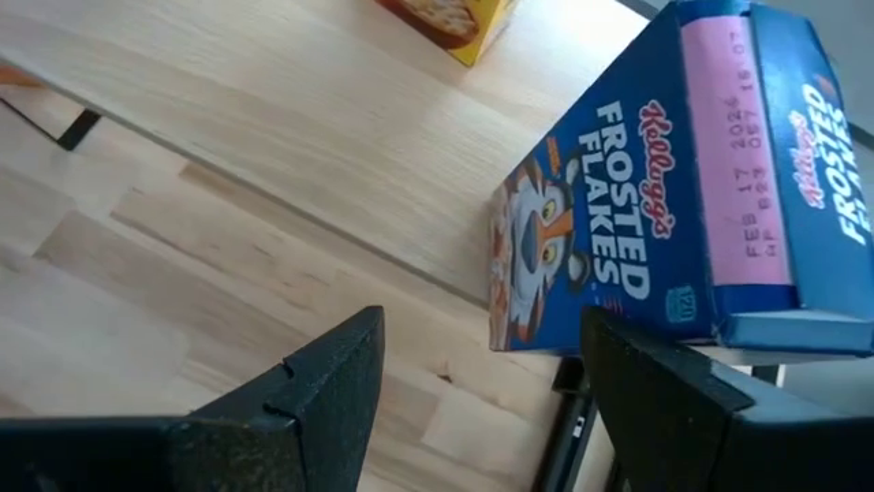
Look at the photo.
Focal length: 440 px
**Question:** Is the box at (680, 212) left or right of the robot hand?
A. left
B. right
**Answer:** B.

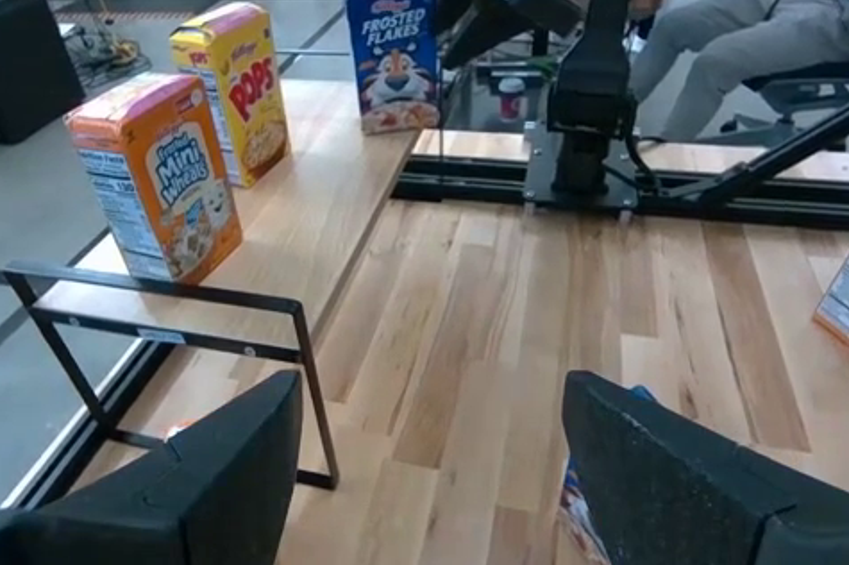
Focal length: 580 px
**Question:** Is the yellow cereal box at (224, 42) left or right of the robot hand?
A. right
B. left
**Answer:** B.

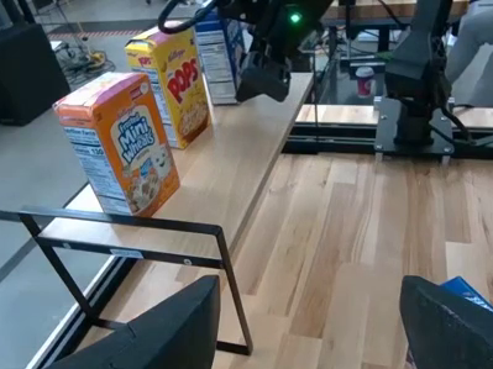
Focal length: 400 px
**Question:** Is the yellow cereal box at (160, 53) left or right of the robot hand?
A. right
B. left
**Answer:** B.

